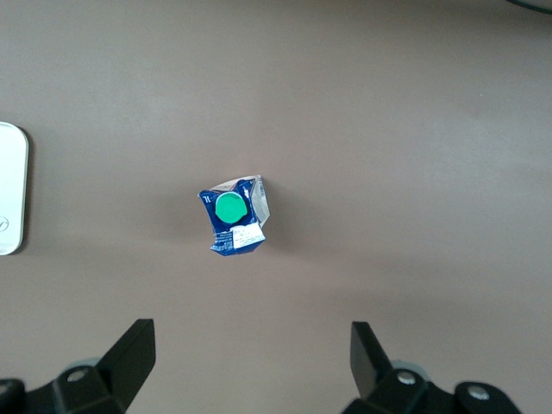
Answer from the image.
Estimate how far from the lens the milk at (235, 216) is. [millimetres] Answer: 362
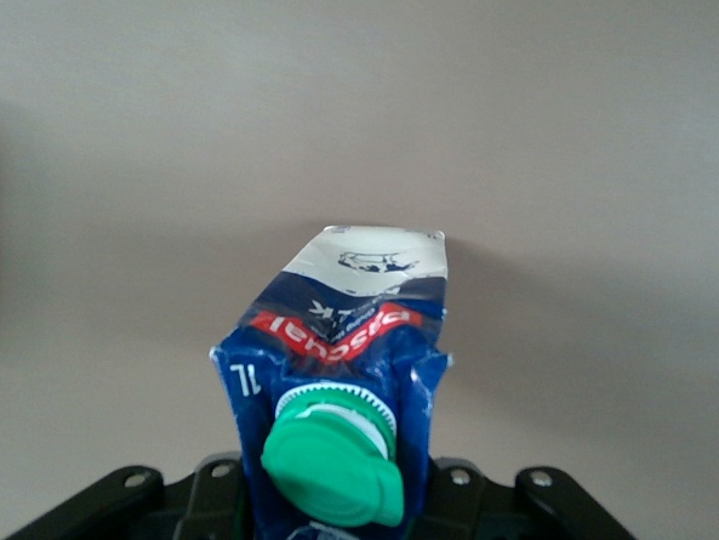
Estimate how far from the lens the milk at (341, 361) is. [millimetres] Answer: 127
